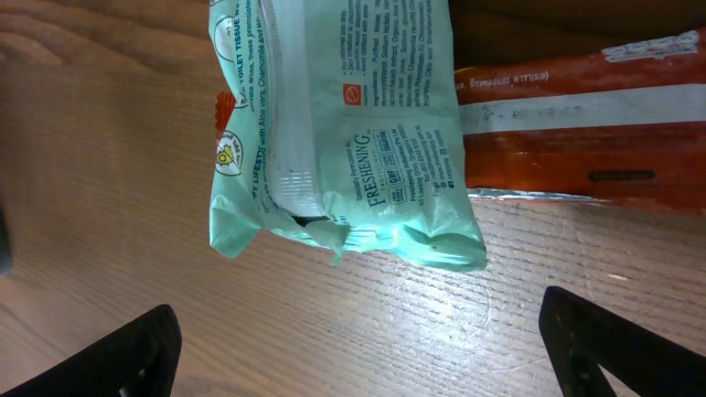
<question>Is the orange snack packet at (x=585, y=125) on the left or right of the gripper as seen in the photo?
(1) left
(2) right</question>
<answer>2</answer>
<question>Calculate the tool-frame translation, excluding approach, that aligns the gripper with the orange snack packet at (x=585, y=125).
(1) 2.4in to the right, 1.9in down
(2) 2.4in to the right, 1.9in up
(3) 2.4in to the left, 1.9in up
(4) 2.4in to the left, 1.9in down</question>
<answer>2</answer>
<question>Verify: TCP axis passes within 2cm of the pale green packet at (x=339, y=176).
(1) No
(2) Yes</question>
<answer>1</answer>
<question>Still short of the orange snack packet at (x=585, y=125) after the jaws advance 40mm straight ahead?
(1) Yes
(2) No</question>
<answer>2</answer>
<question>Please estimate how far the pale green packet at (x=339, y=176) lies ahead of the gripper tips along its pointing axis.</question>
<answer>0.3in.</answer>
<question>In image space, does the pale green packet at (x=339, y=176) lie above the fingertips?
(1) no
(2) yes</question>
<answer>2</answer>
